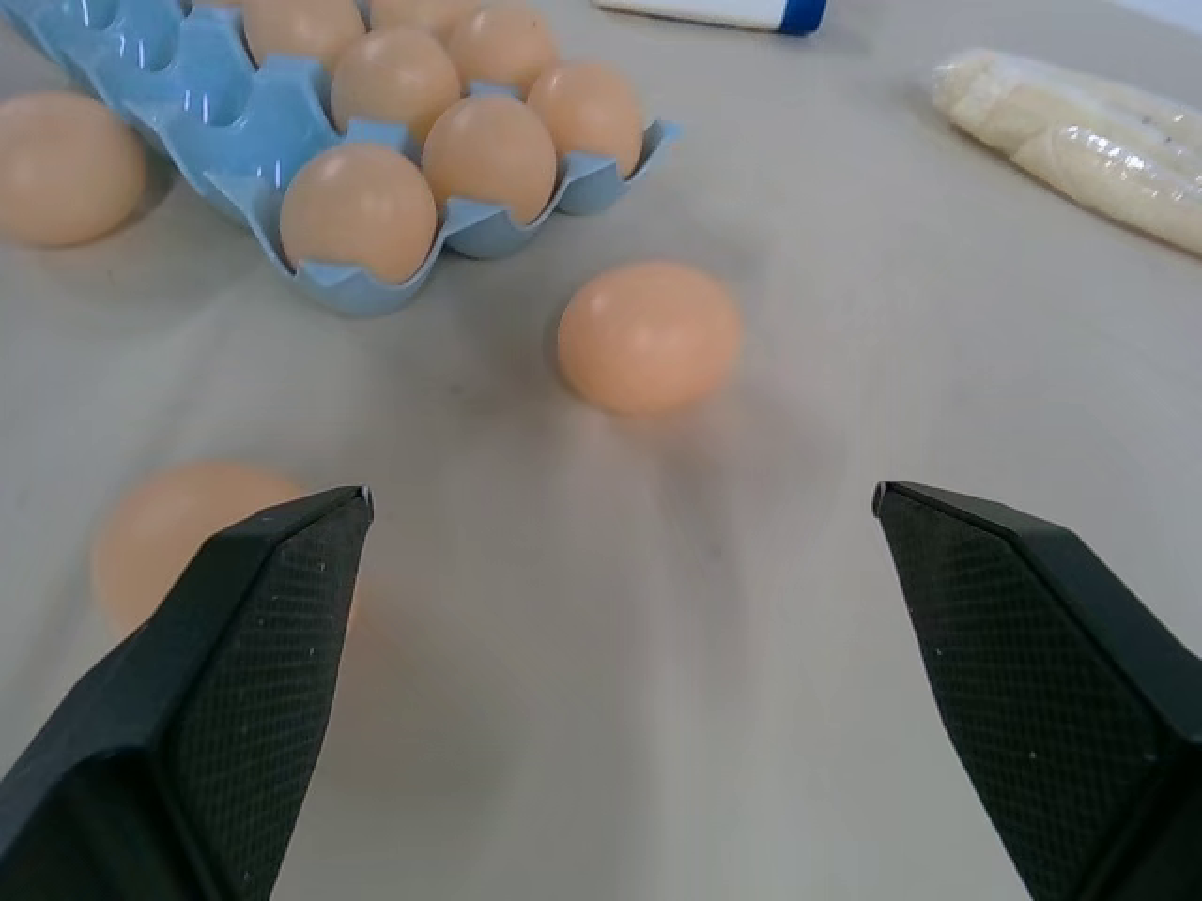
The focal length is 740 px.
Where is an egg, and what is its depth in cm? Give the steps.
Pixel: (652, 329)
Edges: (558, 338), (740, 338)
Apparent span = 740 - 558 = 182 px
Physical span ≈ 4.8 cm
Distance from the camera = focal length * physical span / apparent span = 740 * 4.8 / 182 = 19.5 cm
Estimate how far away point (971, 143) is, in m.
0.353
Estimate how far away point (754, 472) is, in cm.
20.2
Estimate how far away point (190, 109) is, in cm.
23.7
